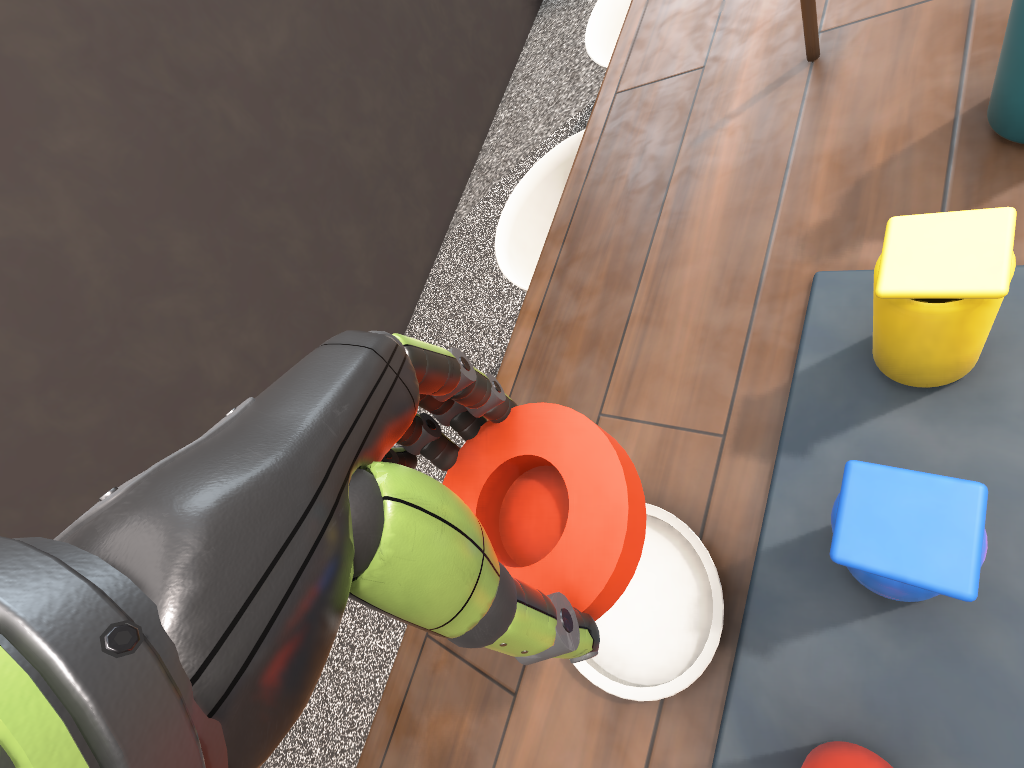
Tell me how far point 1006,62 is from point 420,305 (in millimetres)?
1820

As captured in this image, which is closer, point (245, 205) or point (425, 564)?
point (425, 564)

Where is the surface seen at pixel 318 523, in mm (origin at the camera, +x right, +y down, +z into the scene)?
(-32, 23, 80)

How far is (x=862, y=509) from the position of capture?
189 millimetres

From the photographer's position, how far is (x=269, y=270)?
151.8cm

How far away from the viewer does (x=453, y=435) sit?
157.9cm

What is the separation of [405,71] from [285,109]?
54.7 cm

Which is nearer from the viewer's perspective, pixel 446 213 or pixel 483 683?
pixel 483 683

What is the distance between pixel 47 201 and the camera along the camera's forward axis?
3.673 ft

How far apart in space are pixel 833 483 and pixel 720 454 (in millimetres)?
68

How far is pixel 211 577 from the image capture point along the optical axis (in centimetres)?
6.5

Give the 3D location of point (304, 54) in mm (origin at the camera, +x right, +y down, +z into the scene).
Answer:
(-664, -1055, 1524)

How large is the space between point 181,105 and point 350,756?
1.855 m

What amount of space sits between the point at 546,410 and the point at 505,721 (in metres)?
0.279

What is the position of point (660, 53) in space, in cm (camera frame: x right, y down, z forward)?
(16.5, -36.8, 53.0)

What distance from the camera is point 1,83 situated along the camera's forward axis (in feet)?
3.426

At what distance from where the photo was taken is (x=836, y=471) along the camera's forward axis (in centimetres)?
28.6

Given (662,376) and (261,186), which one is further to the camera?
(261,186)

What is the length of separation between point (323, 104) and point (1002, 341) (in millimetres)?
1842

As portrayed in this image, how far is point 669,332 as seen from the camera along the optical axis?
0.393m

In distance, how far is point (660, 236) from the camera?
43.5 centimetres

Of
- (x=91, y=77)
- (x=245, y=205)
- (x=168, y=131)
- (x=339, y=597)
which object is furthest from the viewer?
(x=245, y=205)

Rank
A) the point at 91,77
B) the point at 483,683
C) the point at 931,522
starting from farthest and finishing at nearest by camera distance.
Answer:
the point at 91,77 → the point at 483,683 → the point at 931,522
